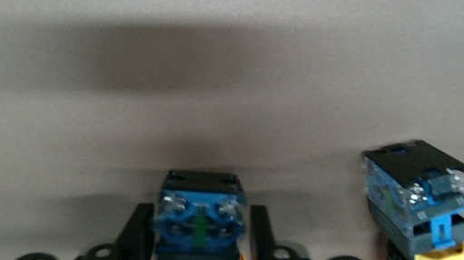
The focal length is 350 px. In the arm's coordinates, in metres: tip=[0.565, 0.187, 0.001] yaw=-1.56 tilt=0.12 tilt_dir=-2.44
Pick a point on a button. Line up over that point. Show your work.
Button: pixel (200, 227)
Spot straight below the gripper: (204, 225)
Error right in the image ≈ -0.002 m
Error up in the image ≈ 0.014 m
Image right, in the arm's axes = (cos(yaw), sin(yaw)) = (cos(-1.56), sin(-1.56)) = (0.011, -1.000)
Image up, in the arm's axes = (-sin(yaw), cos(yaw)) = (1.000, 0.011)
Move = error right × image right + error up × image up = -0.002 × (0.011, -1.000) + 0.014 × (1.000, 0.011) = (0.014, 0.002) m
Target = tip + move = (0.565, 0.187) + (0.014, 0.002) = (0.579, 0.189) m
Length of the move = √(0.014² + 0.002²) = 0.014 m
Lined up already (within 0.02 m)? 0.014 < 0.02, so yes
